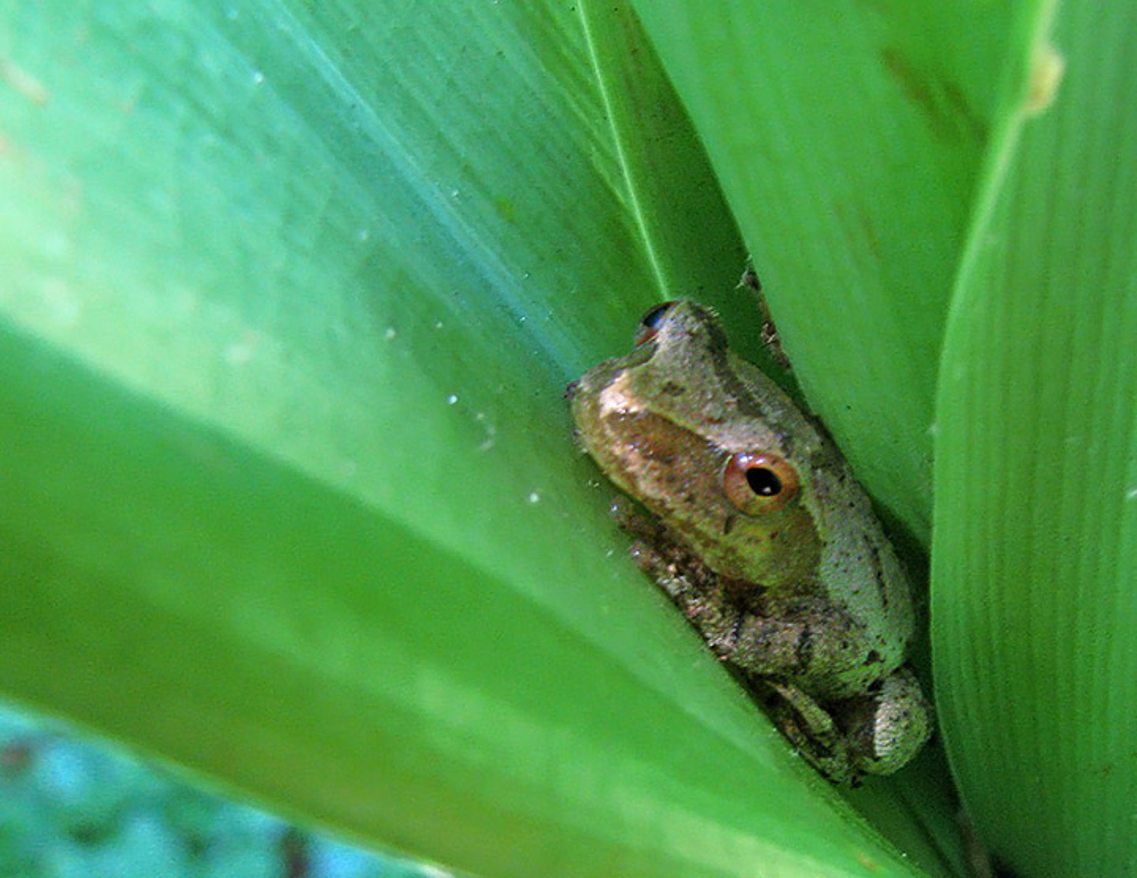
the tree frog @ 761,537 grip opening: 0.5 in
viewer distance to the tree frog @ 761,537: 3.6 in
